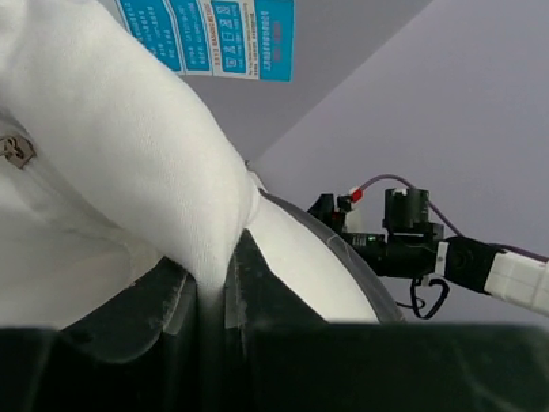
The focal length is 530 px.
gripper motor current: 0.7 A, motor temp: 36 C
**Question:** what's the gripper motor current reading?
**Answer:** 0.7 A

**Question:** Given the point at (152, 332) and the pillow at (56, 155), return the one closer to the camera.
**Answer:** point at (152, 332)

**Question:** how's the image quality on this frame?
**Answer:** a bit soft and low-res

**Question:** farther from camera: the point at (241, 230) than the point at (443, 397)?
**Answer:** Yes

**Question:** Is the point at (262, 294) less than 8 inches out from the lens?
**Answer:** Yes

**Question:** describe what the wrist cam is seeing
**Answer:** Black gripper fingers pinch a white fabric item with a zipper, with a blue and white label at the top and black and white robot hardware with cables on the right, against a grey background.

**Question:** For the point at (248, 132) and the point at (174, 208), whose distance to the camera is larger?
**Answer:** point at (248, 132)

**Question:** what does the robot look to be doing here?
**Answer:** gripping a white zippered fabric item

